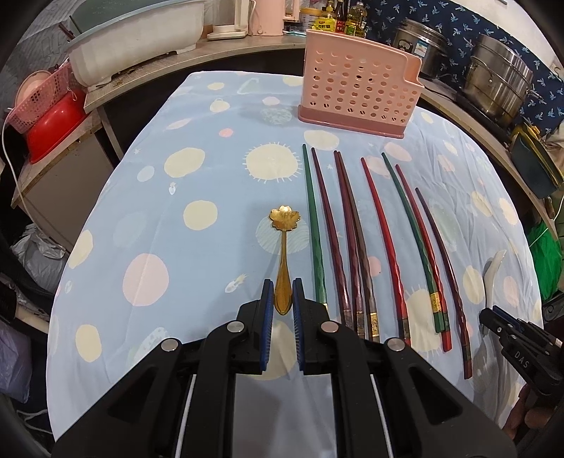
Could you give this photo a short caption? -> Sorting chopsticks on a dotted tablecloth
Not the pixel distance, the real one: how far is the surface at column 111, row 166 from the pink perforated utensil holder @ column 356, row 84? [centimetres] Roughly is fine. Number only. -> 61
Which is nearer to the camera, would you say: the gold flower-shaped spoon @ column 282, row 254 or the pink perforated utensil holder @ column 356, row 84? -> gold flower-shaped spoon
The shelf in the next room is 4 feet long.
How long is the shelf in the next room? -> 4 feet
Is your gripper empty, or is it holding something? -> Holding a gold utensil
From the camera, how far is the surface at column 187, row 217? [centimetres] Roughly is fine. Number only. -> 19
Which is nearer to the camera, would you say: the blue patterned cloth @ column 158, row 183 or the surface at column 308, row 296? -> surface at column 308, row 296
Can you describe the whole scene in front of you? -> A table with a light blue dotted covering holds a row of chopsticks and a pink perforated basket, and my black gripper holds a gold utensil above it. Counters around the table carry shiny metal pots, a white tub and some bottles. Another black gripper holding a pale utensil is visible at the right edge.
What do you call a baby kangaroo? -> A baby kangaroo is called a joey.
